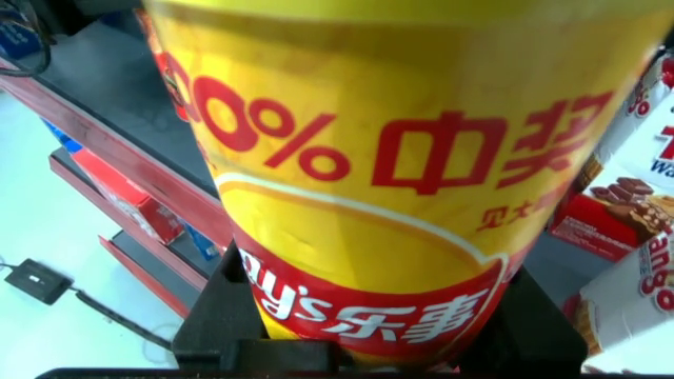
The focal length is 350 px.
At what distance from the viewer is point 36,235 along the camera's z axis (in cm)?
120.4

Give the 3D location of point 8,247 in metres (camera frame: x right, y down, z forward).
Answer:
(-1.147, 0.202, 1.182)

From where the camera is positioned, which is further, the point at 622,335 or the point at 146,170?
the point at 146,170

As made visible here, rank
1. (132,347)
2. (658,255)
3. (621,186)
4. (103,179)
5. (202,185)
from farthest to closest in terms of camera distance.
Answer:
(132,347), (103,179), (202,185), (621,186), (658,255)

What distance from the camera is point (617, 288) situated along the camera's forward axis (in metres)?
0.129

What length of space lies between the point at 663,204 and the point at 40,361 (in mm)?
1391

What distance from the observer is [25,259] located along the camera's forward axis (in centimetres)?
115.0

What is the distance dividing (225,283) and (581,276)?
234 mm

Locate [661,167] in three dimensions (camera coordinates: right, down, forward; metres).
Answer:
(0.157, -0.011, 0.164)

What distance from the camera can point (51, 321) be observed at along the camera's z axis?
103.9 centimetres

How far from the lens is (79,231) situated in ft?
3.939

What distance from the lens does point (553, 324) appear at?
0.244ft

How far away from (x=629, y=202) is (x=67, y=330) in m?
1.351

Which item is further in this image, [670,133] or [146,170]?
[146,170]

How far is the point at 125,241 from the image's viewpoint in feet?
3.378

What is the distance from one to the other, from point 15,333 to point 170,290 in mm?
555

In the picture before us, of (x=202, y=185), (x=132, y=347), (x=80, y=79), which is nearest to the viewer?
(x=202, y=185)

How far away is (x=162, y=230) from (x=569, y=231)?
0.649m

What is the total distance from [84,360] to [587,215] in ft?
4.166

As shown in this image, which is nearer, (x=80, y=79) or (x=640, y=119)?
(x=640, y=119)

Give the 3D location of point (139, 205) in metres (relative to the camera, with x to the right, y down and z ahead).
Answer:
(-0.338, 0.027, 0.583)

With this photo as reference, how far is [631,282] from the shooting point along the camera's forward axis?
0.122 m

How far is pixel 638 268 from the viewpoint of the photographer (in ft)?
0.398
